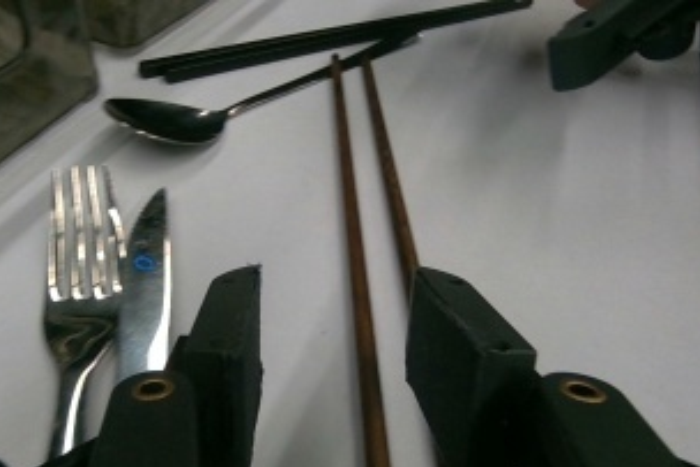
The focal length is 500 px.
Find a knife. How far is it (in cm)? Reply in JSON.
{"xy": [143, 309], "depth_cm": 14.9}
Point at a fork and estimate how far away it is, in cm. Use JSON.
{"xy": [86, 238], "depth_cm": 16.4}
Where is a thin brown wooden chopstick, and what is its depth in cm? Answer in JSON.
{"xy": [371, 403], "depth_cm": 14.0}
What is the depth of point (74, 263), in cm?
15.8
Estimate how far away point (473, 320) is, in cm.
7.8
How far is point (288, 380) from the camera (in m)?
0.145
